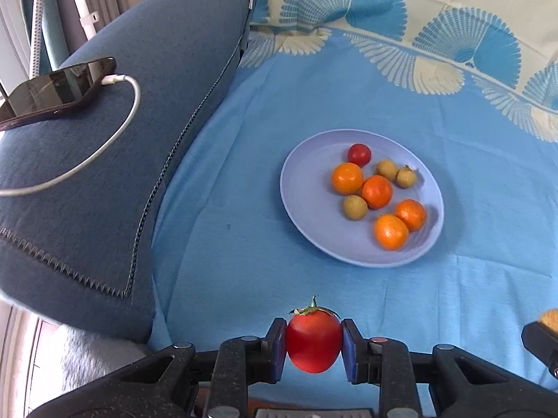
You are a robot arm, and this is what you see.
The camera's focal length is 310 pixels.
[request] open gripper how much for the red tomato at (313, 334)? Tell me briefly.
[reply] roughly 2.7 cm
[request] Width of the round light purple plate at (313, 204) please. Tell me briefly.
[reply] About 19.3 cm across.
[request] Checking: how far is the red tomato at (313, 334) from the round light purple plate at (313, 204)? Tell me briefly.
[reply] Somewhere around 22.3 cm.
